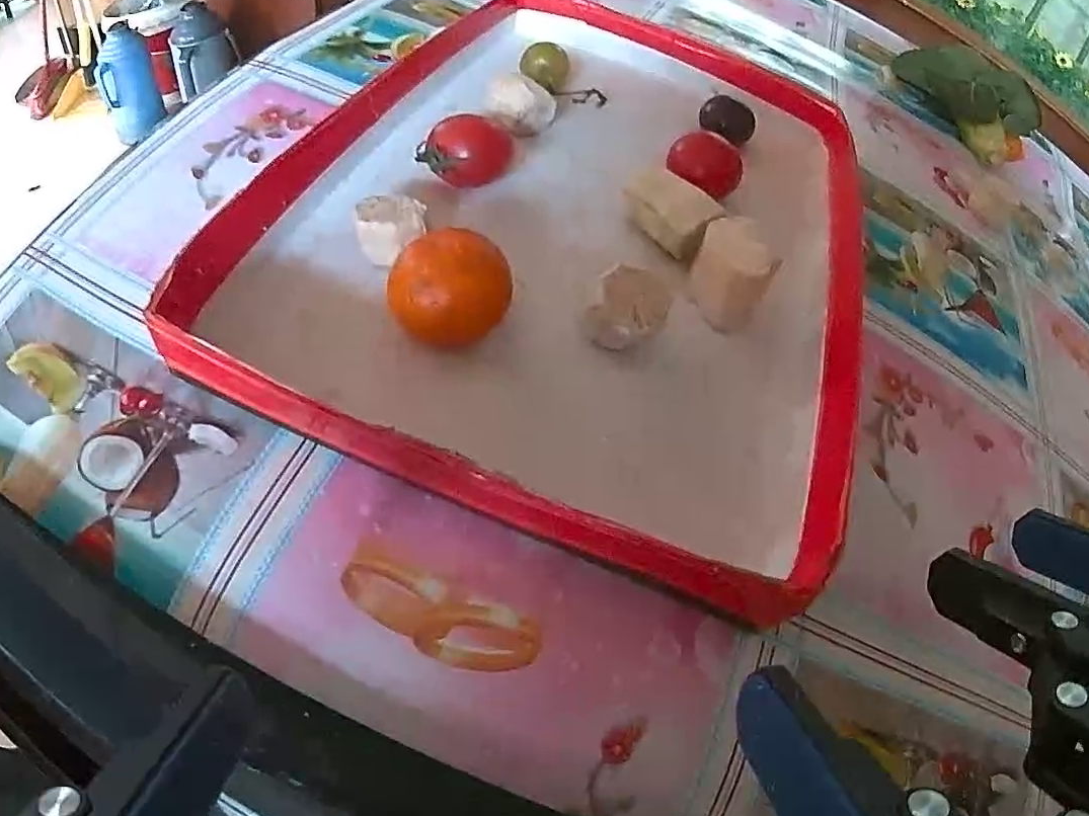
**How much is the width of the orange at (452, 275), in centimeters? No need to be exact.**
3

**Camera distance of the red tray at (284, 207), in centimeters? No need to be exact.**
19

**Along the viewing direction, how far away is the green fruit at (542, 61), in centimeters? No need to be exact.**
24

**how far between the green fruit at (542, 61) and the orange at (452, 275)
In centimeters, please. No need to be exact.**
17

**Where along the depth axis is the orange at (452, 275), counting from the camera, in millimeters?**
163

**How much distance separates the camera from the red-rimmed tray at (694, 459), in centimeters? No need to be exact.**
18

